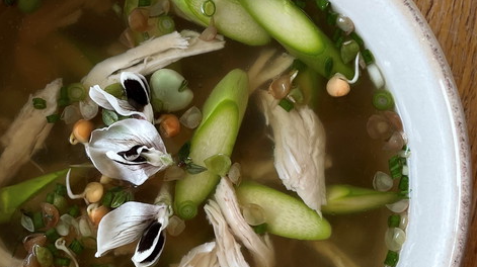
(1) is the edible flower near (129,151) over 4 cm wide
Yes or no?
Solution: no
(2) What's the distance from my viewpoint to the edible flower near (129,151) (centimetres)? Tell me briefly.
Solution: Around 33 cm.
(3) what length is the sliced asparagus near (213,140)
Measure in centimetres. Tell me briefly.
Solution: 5 cm or so.
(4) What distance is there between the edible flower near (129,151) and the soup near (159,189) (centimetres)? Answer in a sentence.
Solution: I get 2 cm.
